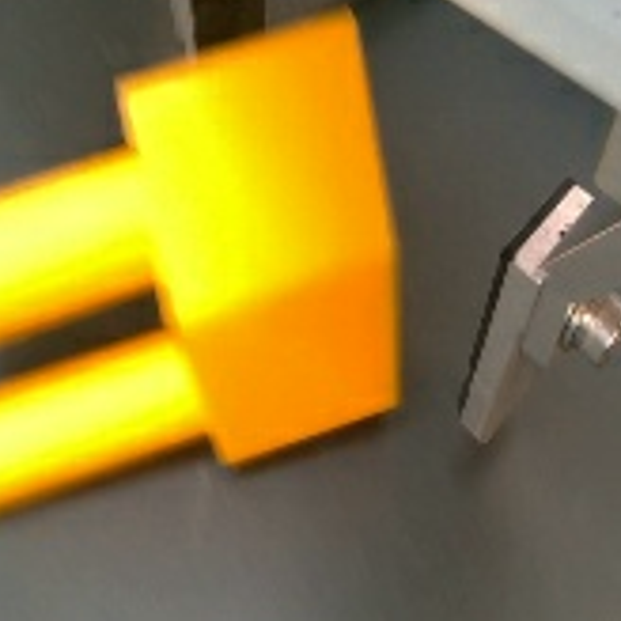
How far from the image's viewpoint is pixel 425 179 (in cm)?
18.5

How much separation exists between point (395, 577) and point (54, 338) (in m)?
0.102

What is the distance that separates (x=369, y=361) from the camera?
0.405ft

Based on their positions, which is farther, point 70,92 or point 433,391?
point 70,92

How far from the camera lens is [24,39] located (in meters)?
0.176

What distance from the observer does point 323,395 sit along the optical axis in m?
0.126

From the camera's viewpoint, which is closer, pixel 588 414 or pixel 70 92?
pixel 588 414

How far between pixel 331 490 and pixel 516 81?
0.133m

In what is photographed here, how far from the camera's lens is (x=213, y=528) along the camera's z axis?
0.429ft

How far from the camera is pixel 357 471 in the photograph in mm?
136

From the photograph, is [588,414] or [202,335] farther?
[588,414]

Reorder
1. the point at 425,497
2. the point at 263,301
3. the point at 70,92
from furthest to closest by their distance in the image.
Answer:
the point at 70,92 > the point at 425,497 > the point at 263,301

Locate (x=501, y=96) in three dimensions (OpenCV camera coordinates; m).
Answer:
(0.064, -0.054, 0.204)

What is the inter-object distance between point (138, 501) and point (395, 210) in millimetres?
96

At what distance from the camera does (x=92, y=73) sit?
0.603 feet

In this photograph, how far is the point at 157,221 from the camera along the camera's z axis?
0.372 feet

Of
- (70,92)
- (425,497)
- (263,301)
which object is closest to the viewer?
(263,301)

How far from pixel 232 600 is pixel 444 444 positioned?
0.056 m

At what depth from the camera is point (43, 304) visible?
0.392 ft

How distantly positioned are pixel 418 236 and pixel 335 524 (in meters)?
0.072

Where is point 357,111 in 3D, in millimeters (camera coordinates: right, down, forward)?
(9, -28, 115)

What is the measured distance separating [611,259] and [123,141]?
0.475 feet

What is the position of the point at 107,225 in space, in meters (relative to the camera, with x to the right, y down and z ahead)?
(-0.040, -0.012, 0.117)
